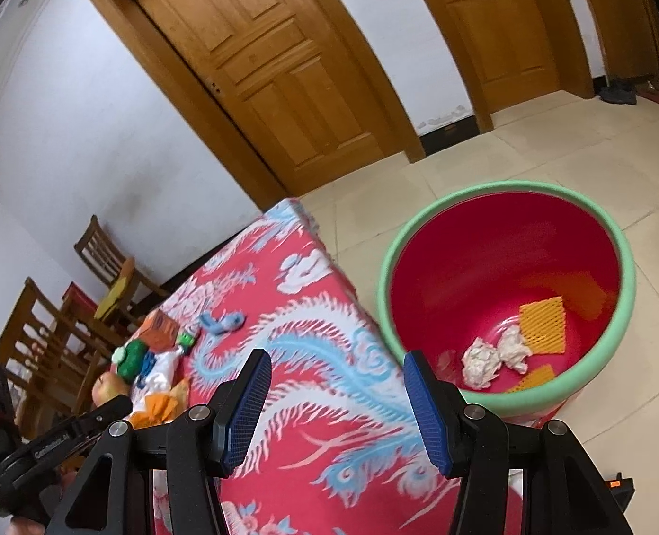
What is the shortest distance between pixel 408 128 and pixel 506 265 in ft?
4.08

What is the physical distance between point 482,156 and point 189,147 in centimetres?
152.0

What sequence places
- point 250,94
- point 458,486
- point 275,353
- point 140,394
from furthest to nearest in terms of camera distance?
point 250,94
point 140,394
point 275,353
point 458,486

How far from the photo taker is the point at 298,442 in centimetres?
18.6

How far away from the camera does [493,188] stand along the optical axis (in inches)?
11.09

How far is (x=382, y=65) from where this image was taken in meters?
1.13

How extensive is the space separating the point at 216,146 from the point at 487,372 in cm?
157.1

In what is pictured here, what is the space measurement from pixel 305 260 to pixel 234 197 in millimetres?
1450

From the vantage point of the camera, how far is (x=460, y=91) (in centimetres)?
119.1

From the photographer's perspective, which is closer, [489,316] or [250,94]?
[489,316]

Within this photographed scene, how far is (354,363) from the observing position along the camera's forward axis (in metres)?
0.21

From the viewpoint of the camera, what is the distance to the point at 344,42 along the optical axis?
120.4 cm

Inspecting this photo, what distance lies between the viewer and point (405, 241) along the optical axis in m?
0.31

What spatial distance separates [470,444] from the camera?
0.201 ft

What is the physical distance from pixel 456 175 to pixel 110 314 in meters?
2.14

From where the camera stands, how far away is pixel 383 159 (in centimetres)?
167.6

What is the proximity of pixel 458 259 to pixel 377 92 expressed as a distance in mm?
1235

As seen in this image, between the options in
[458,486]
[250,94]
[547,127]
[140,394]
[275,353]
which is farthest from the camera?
[250,94]

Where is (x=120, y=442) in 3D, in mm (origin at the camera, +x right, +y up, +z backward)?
(-58, -47, -54)

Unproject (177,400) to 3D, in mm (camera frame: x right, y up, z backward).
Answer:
(-171, -146, -271)

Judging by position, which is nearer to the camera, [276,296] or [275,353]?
[275,353]

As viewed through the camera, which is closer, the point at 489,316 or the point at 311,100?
the point at 489,316

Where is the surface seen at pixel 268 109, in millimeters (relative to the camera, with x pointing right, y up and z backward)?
(-362, 928, -1522)
